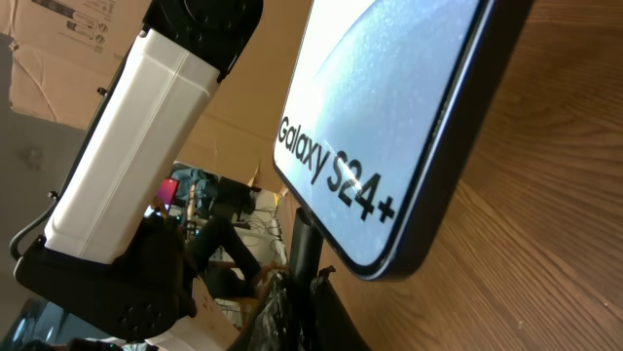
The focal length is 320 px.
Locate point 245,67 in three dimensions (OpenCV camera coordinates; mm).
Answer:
(-155, -261, 775)

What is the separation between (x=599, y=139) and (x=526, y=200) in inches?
3.29

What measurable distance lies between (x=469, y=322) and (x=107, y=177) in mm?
380

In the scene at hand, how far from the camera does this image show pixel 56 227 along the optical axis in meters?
0.23

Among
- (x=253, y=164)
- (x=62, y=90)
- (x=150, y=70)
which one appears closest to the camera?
(x=150, y=70)

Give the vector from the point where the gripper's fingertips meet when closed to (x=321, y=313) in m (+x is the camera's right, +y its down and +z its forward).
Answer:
(0.003, -0.005, -0.028)

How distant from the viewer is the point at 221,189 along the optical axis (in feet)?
11.91

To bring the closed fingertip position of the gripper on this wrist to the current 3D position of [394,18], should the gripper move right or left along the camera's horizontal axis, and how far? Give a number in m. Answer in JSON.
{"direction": "right", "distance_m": 0.017}

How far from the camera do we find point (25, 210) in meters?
3.46

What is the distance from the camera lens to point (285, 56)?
0.80 m

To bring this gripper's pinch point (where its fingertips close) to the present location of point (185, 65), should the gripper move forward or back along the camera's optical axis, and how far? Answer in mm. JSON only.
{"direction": "forward", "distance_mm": 106}

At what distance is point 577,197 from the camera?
296mm

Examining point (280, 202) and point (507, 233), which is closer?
point (507, 233)

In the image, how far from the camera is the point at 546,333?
11.17 inches

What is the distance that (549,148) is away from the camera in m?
0.33

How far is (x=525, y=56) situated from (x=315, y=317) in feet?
1.49

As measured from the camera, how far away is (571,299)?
0.905 feet

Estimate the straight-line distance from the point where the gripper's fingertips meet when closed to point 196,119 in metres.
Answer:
0.17

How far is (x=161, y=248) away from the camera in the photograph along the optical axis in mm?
301

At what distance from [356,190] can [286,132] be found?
5.0 centimetres

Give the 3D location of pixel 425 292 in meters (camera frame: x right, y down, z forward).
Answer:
(0.152, 0.153, 0.409)

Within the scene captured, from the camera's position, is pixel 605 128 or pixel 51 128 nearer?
pixel 605 128

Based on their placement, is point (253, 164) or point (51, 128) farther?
point (51, 128)

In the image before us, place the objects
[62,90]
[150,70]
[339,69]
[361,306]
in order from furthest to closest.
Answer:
[62,90] → [361,306] → [150,70] → [339,69]

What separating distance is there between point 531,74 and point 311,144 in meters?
0.41

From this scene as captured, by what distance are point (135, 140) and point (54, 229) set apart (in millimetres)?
91

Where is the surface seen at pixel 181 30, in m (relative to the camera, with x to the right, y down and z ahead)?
(-0.078, -0.087, 0.192)
